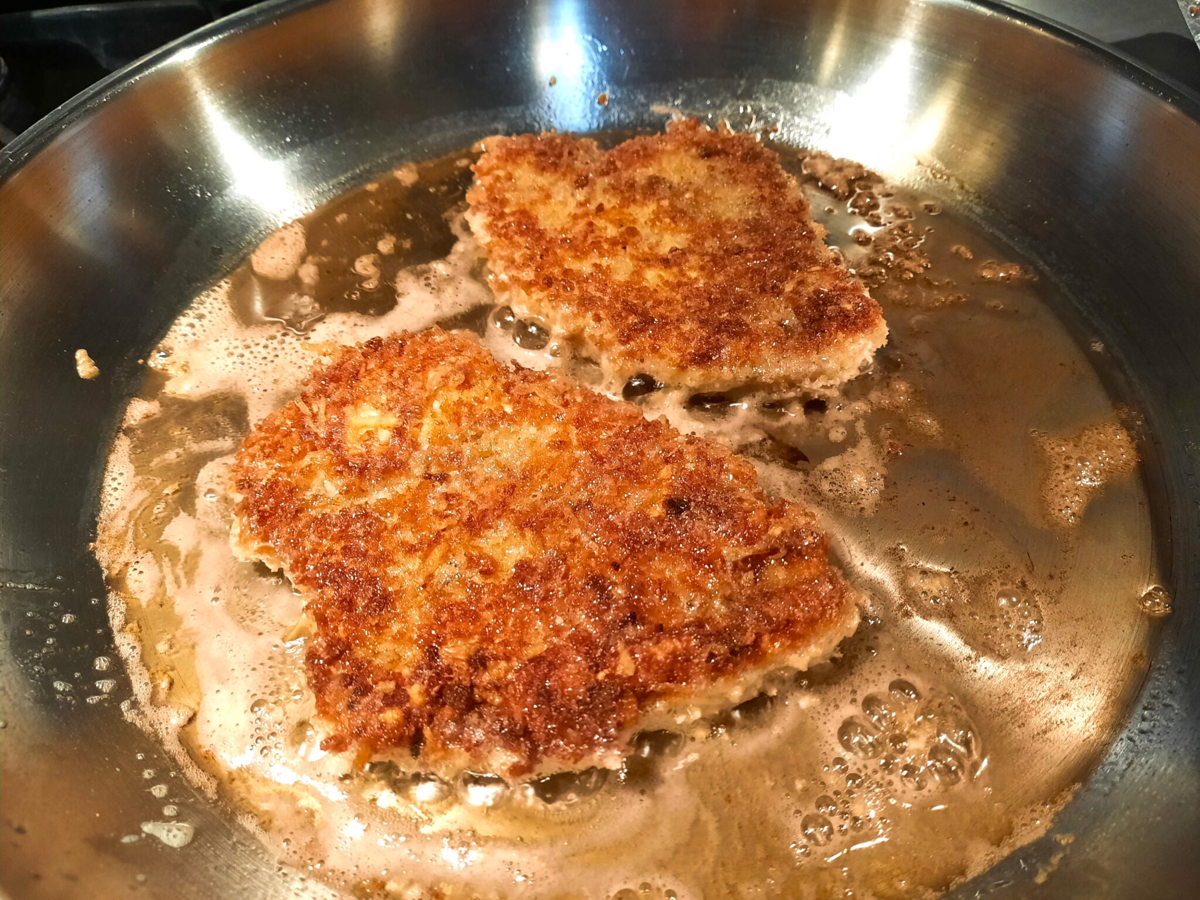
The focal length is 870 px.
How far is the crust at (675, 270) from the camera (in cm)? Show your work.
Edges: (498, 298), (861, 280)
Physical span: about 10.6 cm
Span in pixels = sqrt((861 - 498)^2 + (298 - 280)^2) = 363 px
Depth = focal length * physical span / span in pixels = 870 * 10.6 / 363 = 25.4 cm
